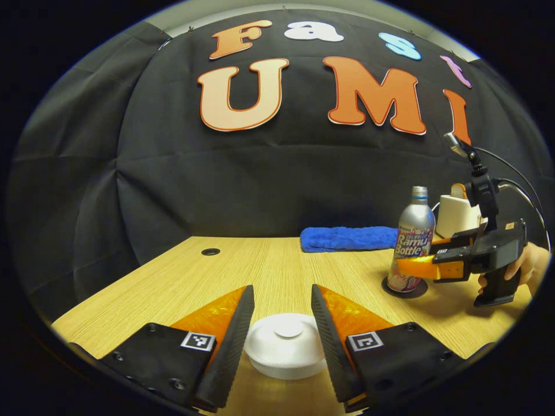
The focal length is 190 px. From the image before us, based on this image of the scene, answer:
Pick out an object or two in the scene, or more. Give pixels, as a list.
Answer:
- teacup lid (285,342)

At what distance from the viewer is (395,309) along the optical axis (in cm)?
20.1

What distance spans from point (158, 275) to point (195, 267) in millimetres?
98

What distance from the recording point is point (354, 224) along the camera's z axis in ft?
1.899

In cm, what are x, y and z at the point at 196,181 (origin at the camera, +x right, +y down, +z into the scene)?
(-27.0, -10.3, 56.8)

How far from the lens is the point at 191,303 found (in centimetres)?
25.1

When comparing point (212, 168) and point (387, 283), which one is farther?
point (212, 168)

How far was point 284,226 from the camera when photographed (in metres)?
0.613

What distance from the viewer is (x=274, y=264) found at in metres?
0.427

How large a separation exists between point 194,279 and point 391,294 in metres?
0.386

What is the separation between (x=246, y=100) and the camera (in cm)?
49.4

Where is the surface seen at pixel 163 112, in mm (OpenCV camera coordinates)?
(-413, -396, 489)

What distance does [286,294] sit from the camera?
0.295 m

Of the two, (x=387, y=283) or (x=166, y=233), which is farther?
(x=166, y=233)

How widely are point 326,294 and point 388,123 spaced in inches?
22.70

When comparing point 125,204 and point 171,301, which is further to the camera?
point 125,204

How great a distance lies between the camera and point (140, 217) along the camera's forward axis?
54.6 centimetres

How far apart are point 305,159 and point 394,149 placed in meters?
0.296
